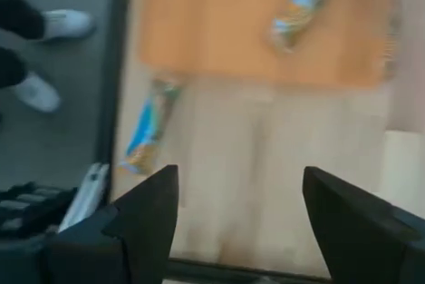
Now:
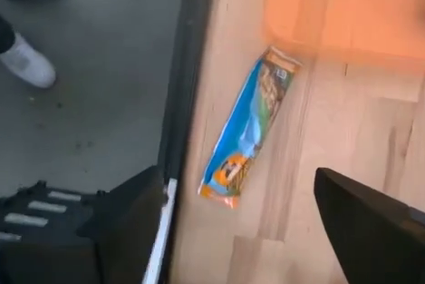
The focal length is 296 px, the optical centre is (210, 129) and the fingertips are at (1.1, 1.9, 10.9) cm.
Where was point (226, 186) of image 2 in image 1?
[134, 165]
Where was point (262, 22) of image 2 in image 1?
[145, 55]
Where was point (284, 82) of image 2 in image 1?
[170, 94]
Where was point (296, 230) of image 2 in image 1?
[193, 199]
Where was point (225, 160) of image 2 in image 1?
[135, 148]
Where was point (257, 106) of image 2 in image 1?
[153, 111]
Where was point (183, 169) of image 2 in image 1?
[112, 157]
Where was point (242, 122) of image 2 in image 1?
[146, 123]
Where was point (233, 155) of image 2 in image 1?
[140, 144]
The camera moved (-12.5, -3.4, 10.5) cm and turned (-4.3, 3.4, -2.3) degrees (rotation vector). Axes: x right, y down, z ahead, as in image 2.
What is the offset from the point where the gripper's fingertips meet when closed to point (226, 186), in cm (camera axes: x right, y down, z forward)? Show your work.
Match in image 1: (134, 165)
Lens distortion: small
Without the rotation = (134, 165) rotated by (4.3, -3.4, 2.3) degrees = (115, 140)
Parallax in x = 115 - 226 = -111 px
Pixels from centre = 115 - 210 = -95 px
Depth = (focal length * move right - pixels from centre * move ahead) / parallax = (296 * (-12.5) - (-95) * 10.5) / (-111) = (-3700 - (-997.5)) / (-111) = -2702.5 / (-111) = 24.3 cm
Right of the camera = (x - centre x) * depth / focal length = (226 - 210) * 24.3 / 296 = 1.3 cm
Down from the camera = (y - centre y) * depth / focal length = (186 - 129) * 24.3 / 296 = 4.7 cm
Offset = (right, down, depth) - fingertips = (1.3, 4.7, 24.3) - (1.1, 1.9, 10.9) = (0.2, 2.8, 13.4) cm
Between the fingers? no
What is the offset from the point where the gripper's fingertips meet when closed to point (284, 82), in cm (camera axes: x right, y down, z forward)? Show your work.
Match in image 1: (170, 94)
Lens distortion: small
Without the rotation = (170, 94) rotated by (4.3, -3.4, 2.3) degrees = (153, 69)
Parallax in x = 153 - 284 = -131 px
Pixels from centre = 153 - 210 = -57 px
Depth = (focal length * move right - pixels from centre * move ahead) / parallax = (296 * (-12.5) - (-57) * 10.5) / (-131) = (-3700 - (-598.5)) / (-131) = -3101.5 / (-131) = 23.7 cm
Right of the camera = (x - centre x) * depth / focal length = (284 - 210) * 23.7 / 296 = 5.9 cm
Down from the camera = (y - centre y) * depth / focal length = (82 - 129) * 23.7 / 296 = -3.8 cm
Offset = (right, down, depth) - fingertips = (5.9, -3.8, 23.7) - (1.1, 1.9, 10.9) = (4.8, -5.7, 12.8) cm
Between the fingers? no
